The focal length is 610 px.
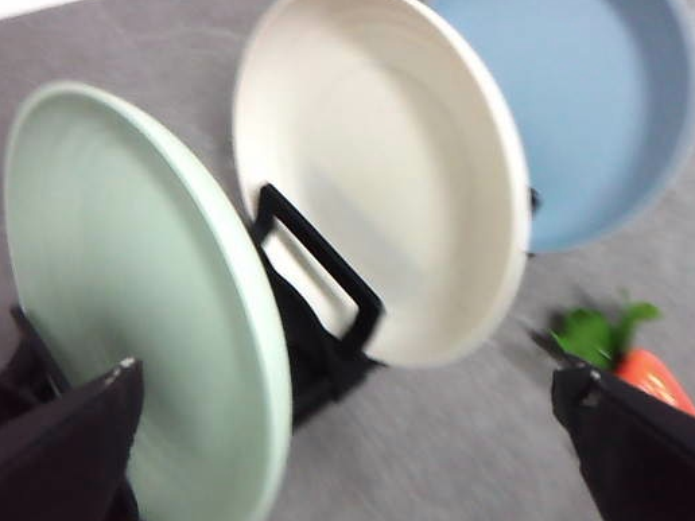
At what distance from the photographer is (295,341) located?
0.377m

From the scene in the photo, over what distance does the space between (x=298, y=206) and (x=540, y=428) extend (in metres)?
0.207

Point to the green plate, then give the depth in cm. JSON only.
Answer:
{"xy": [134, 313], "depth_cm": 27.2}

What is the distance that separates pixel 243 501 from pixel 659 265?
390 mm

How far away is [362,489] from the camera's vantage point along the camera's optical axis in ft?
1.129

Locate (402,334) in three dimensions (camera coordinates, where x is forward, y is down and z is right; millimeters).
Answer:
(345, 42, 31)

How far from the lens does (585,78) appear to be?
0.403 meters

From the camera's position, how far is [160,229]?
0.813 feet

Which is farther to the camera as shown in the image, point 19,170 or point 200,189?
point 19,170

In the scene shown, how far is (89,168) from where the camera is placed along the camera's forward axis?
268 millimetres

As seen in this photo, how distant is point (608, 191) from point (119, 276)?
0.303 m

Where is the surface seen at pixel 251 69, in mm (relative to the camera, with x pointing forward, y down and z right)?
(361, -113, -57)

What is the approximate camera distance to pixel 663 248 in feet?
1.628

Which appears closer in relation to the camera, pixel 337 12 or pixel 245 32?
pixel 337 12

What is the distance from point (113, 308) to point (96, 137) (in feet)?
0.254

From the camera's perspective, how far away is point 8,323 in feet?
1.216

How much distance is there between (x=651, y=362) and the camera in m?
0.378
